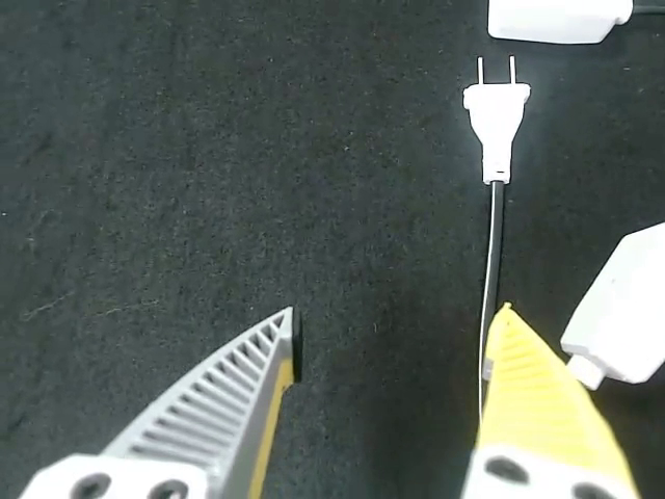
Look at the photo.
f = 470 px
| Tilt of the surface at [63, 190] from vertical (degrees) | 90 |
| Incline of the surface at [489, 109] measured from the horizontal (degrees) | 9 |
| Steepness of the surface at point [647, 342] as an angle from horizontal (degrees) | 7 |
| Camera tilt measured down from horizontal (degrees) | 73 |
